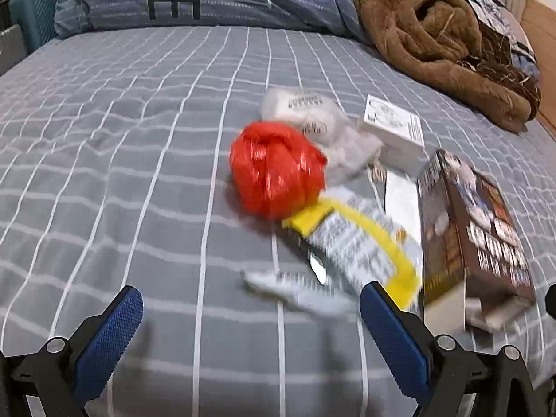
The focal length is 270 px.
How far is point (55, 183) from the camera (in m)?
0.207
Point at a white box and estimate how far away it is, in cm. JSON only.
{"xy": [399, 128], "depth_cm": 23.9}
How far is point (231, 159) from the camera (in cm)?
19.3
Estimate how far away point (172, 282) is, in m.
0.160
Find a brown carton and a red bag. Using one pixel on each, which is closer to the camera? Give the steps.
Brown carton: at (475, 270), depth ~ 11.9 cm
Red bag: at (278, 170), depth ~ 17.7 cm
Compare the depths: 11.9 < 17.7
Closer: brown carton
